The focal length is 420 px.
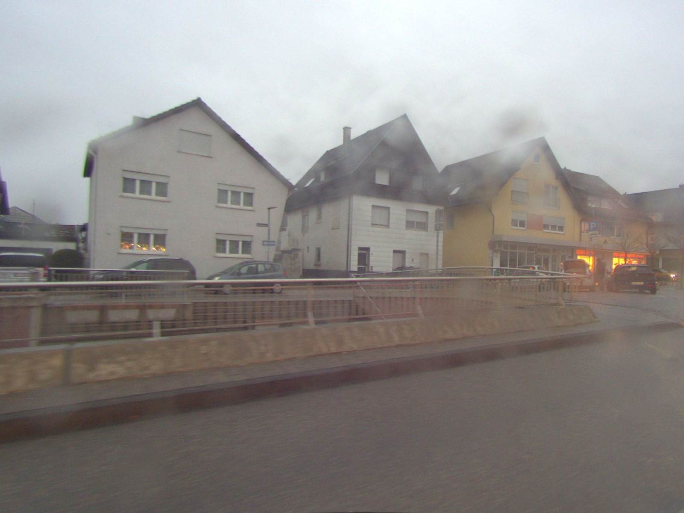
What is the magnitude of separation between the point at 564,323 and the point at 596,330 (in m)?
0.67

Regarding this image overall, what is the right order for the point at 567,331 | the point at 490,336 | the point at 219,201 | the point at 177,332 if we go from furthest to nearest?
the point at 219,201, the point at 177,332, the point at 567,331, the point at 490,336

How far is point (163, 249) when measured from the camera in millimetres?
23200

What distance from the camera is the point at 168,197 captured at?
76.3 feet

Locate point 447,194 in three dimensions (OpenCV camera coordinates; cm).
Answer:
(1015, -569, 3988)

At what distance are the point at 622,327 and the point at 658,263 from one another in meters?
59.6

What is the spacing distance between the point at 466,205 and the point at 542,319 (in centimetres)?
3032

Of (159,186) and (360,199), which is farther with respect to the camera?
(360,199)

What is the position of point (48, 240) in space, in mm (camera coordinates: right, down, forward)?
(-16252, -846, 24330)

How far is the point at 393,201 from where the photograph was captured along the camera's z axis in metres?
32.0

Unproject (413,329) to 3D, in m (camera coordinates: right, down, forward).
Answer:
(1.16, 1.13, 6.73)

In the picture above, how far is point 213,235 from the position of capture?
80.5 feet

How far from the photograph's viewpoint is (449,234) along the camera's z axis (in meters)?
39.3

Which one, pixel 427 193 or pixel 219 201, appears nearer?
pixel 219 201

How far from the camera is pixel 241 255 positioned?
25409mm

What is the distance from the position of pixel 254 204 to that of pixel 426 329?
808 inches

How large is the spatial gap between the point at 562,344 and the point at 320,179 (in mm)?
27839

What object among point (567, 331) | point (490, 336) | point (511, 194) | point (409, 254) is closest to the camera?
point (490, 336)

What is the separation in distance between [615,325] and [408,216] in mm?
24712

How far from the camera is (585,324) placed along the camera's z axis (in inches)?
347

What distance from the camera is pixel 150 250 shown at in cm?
2282

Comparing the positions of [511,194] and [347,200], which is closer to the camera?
[347,200]

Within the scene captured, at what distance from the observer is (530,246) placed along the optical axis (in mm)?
37223
